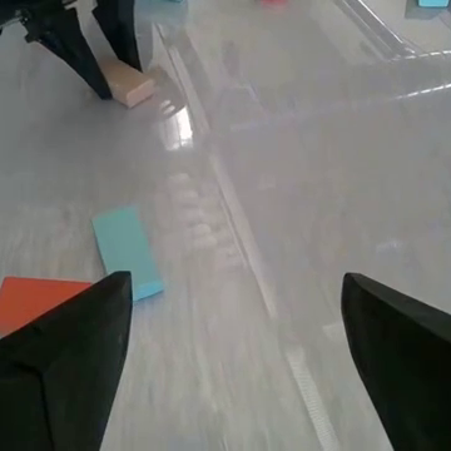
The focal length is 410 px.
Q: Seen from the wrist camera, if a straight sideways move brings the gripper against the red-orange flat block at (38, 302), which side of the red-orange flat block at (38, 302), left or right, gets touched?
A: right
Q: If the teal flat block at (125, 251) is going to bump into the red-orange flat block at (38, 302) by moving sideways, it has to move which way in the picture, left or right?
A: left
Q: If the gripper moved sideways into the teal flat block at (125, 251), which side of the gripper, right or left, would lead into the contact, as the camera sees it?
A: left
